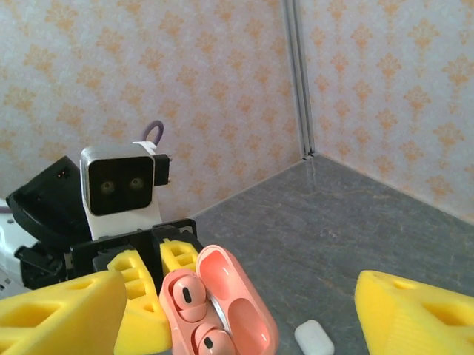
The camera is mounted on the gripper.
Q1. With depth held fixed, what translation aligns the gripper with the coral-pink earbud at [188, 288]? Answer in a sentence.
A1. Getting the TCP in line with the coral-pink earbud at [188, 288] takes 2.5 cm left and 3.7 cm down.

Q2. With depth held fixed, what translation aligns the gripper with the coral-pink charging case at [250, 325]? Answer in a sentence.
A2. Getting the TCP in line with the coral-pink charging case takes 0.5 cm right and 4.9 cm down.

Q3. If the hand keeps moving straight where it points, how far until the fingertips are level with the coral-pink earbud at [188, 288]? Answer in a sentence.
A3. Ignoring sideways offset, the coral-pink earbud at [188, 288] is ahead of the fingertips along the gripper's axis by 3.1 cm.

Q4. Give me the range from the camera to the coral-pink charging case. Answer in a sentence.
A4. The scene depth at the coral-pink charging case is 13.4 cm.

